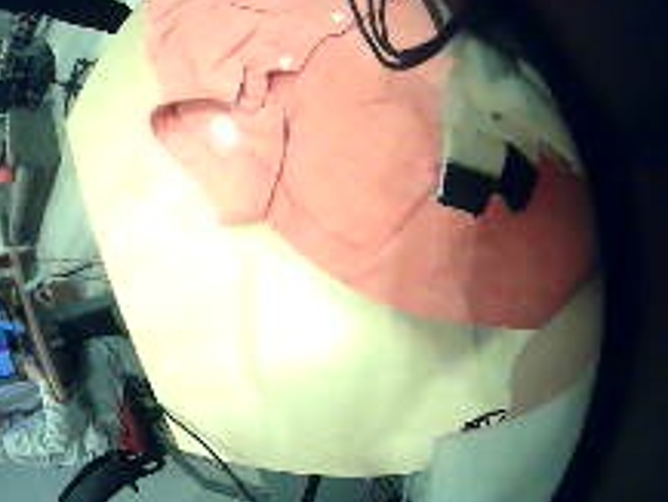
Seen from the camera, pixel (266, 100) lies at a depth of 20 cm.
The camera sees pixel (386, 334) at a depth of 21 cm.
Pixel (177, 152) appears at a camera distance of 21 cm.
Looking through the camera, pixel (272, 352) is about 22 cm away.
Depth comparison of pixel (395, 349) and pixel (47, 177): the farther is pixel (47, 177).
Pixel (29, 272) is at a depth of 136 cm.
The estimated distance from pixel (29, 272) to pixel (266, 100) is 459 cm.
